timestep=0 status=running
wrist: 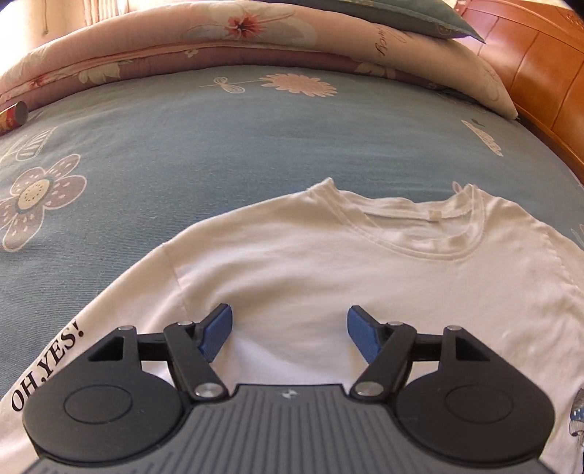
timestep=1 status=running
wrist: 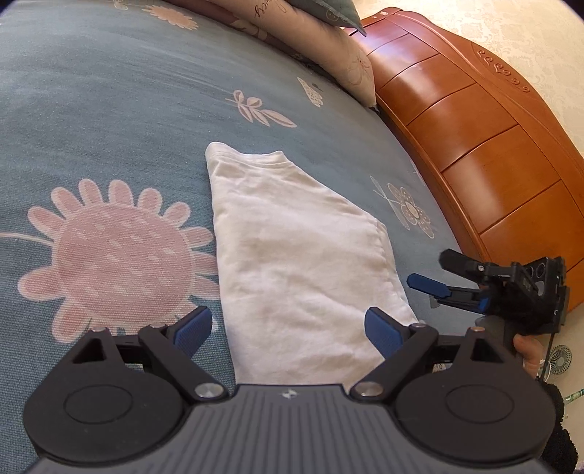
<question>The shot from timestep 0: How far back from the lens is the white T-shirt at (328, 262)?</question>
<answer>19.1 cm</answer>
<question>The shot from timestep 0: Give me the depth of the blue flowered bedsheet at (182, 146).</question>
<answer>27.2 cm</answer>
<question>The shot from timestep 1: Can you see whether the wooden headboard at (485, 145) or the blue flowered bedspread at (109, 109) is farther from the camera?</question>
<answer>the wooden headboard</answer>
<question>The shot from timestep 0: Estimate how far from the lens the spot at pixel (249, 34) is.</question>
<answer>47.2 cm</answer>
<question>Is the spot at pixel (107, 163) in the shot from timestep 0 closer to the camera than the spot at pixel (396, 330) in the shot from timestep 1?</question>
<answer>no</answer>
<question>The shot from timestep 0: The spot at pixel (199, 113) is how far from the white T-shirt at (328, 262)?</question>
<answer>28.8 cm</answer>
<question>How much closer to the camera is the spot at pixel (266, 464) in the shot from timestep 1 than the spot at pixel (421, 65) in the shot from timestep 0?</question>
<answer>50.2 cm</answer>
